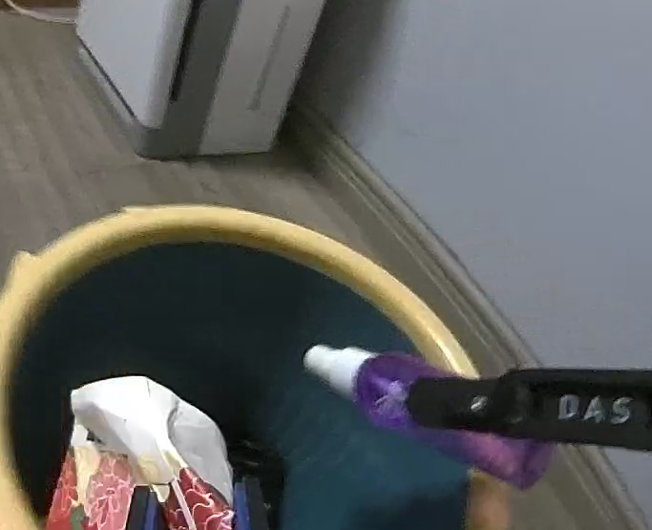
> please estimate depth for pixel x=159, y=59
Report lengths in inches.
28.8
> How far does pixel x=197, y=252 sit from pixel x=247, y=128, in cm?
59.8
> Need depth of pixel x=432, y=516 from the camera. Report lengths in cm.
29.8
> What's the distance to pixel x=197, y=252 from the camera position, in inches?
13.0
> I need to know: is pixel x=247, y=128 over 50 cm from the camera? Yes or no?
Yes.
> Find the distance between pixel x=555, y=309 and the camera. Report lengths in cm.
67.0
